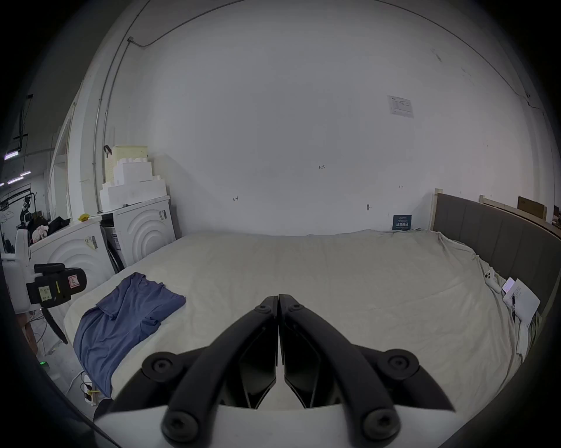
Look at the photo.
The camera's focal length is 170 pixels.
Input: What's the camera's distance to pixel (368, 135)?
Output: 95.0 cm
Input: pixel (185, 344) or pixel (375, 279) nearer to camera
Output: pixel (185, 344)
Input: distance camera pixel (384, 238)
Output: 92.6 cm
